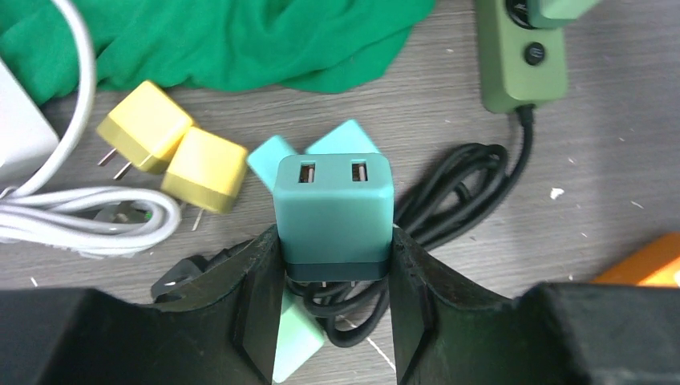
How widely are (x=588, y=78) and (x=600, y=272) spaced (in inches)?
5.76

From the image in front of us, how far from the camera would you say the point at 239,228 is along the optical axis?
0.23 metres

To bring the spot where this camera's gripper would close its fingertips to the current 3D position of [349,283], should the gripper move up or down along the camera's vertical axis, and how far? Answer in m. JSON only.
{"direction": "down", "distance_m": 0.038}

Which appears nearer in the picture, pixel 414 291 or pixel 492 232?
pixel 414 291

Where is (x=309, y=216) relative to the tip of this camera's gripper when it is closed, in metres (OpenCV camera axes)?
(-0.007, -0.010, -0.035)

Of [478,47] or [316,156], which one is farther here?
[478,47]

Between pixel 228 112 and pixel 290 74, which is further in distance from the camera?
pixel 228 112

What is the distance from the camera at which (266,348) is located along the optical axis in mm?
110

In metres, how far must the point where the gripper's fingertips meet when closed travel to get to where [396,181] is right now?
0.11

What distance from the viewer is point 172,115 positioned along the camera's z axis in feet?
0.69

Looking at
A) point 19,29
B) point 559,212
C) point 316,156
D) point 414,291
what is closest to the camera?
point 414,291

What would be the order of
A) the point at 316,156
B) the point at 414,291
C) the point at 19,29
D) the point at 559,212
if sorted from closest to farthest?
the point at 414,291 < the point at 316,156 < the point at 19,29 < the point at 559,212

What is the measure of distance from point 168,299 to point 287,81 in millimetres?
189

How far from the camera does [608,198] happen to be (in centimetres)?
25.7

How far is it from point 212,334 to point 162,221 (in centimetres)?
15.8

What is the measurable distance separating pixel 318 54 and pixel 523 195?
17.5cm

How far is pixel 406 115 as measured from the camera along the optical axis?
24.8 cm

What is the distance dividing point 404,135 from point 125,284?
8.46 inches

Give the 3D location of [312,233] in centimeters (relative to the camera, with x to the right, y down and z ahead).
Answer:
(-0.9, 1.3, 11.9)

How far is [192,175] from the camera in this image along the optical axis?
0.683ft

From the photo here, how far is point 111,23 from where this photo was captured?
0.20 m

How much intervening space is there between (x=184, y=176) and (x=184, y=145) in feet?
0.06

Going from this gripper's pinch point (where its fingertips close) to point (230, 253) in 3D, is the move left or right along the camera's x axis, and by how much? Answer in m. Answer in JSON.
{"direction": "left", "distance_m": 0.067}

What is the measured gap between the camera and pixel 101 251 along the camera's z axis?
18.7cm

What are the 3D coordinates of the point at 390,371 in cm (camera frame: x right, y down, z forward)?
(3.5, 12.2, 23.8)

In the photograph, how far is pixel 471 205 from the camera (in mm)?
219

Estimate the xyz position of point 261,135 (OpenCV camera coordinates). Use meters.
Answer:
(-0.054, -0.041, 0.239)
